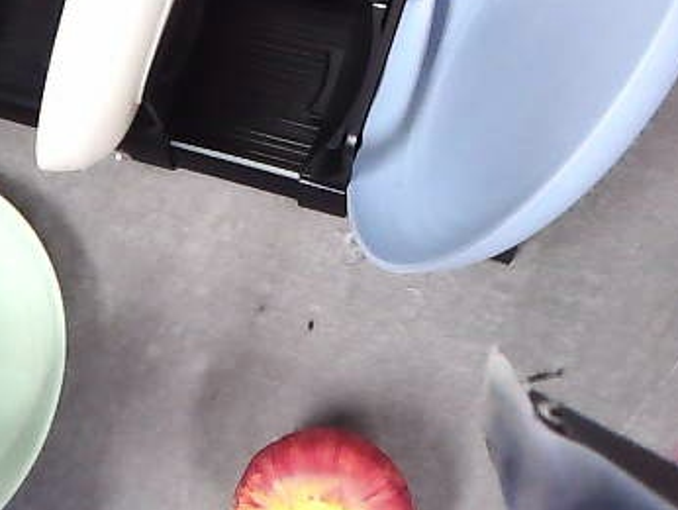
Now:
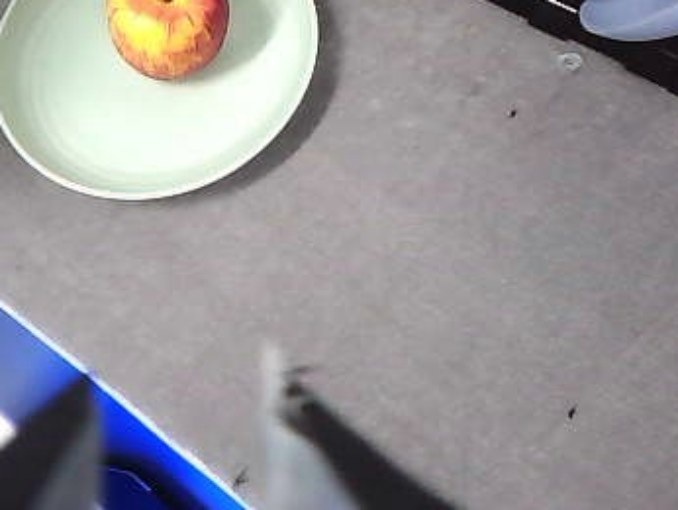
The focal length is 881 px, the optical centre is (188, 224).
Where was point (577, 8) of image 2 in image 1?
[344, 191]
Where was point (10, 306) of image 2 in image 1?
out of view
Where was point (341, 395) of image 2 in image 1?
out of view
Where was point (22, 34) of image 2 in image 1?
out of view
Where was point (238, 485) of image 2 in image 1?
out of view
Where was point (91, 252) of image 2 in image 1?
out of view
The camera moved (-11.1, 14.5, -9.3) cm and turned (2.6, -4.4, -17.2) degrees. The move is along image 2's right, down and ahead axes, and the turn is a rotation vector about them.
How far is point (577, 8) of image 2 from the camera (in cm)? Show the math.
Same point in image 1: (344, 191)
Lens distortion: small
Corrected for the turn = (344, 191) rotated by (-2.6, 4.4, 17.2) degrees = (411, 289)
Disparity in y = 289 - 8 = 281 px
Pixels from centre = 289 - 224 = 65 px
Depth = (focal length * move down - pixels from centre * move ahead) / disparity = (881 * 14.5 - 65 * (-9.3)) / 281 = (12774.5 - (-604.5)) / 281 = 13379 / 281 = 47.6 cm
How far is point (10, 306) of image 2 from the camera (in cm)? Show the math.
Same point in image 1: out of view, so can't triangulate
Estimated depth: about 49.9 cm
